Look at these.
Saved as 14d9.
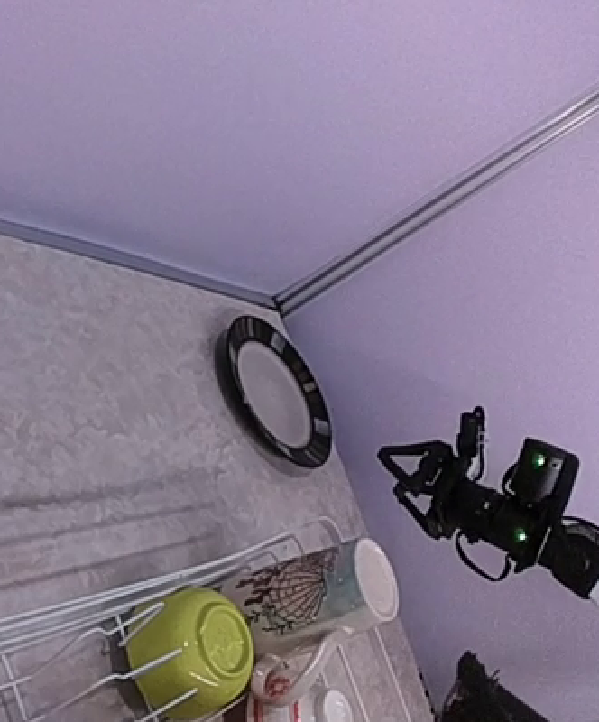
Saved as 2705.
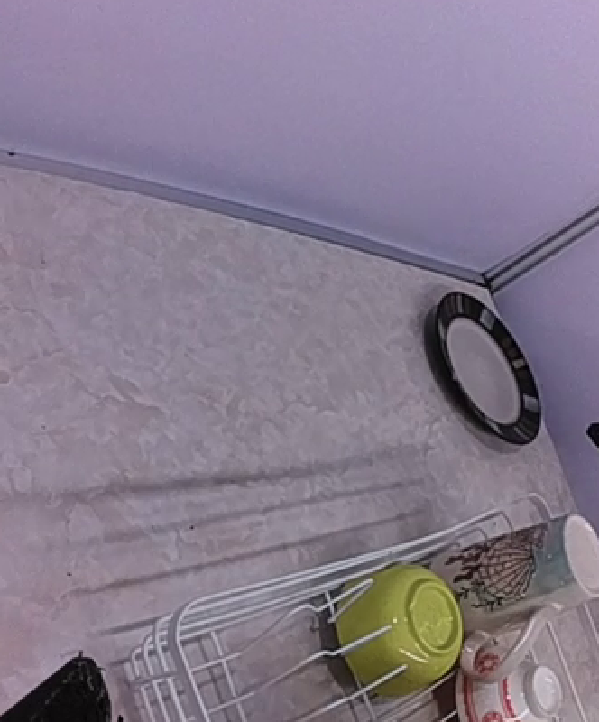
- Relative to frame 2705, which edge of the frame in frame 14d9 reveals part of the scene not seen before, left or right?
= right
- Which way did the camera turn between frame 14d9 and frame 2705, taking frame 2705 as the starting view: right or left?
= right
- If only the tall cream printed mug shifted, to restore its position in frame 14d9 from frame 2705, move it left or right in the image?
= left
